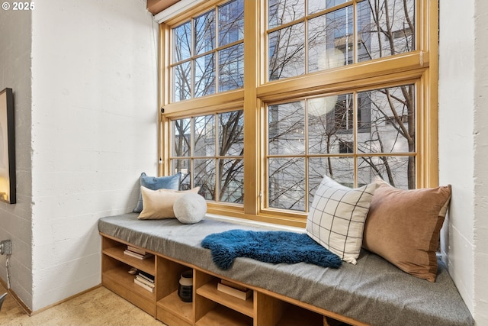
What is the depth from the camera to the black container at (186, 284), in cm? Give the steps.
Edge pixels: (185, 270), (185, 302)
Real span across the view ≈ 21.0 cm
Span in pixels = 302 − 270 = 32 px
Focal length ≈ 230 px
Depth = focal length × real span ÷ span in pixels = 230 × 21.0 ÷ 32 = 150.9 cm
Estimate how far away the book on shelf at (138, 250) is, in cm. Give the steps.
Edge pixels: (127, 246), (146, 253)
Real span across the view ≈ 16.4 cm
Span in pixels = √((146 − 127)² + (253 − 246)²) = 20 px
Depth = focal length × real span ÷ span in pixels = 230 × 16.4 ÷ 20 = 188.6 cm
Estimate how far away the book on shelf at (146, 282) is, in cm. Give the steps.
Edge pixels: (136, 275), (154, 286)
Real span across the view ≈ 15.8 cm
Span in pixels = √((154 − 136)² + (286 − 275)²) = 21 px
Depth = focal length × real span ÷ span in pixels = 230 × 15.8 ÷ 21 = 173.0 cm
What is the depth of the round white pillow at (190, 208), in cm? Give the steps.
Edge pixels: (173, 208), (207, 208)
Real span across the view ≈ 26.5 cm
Span in pixels = 207 − 173 = 34 px
Depth = focal length × real span ÷ span in pixels = 230 × 26.5 ÷ 34 = 179.3 cm
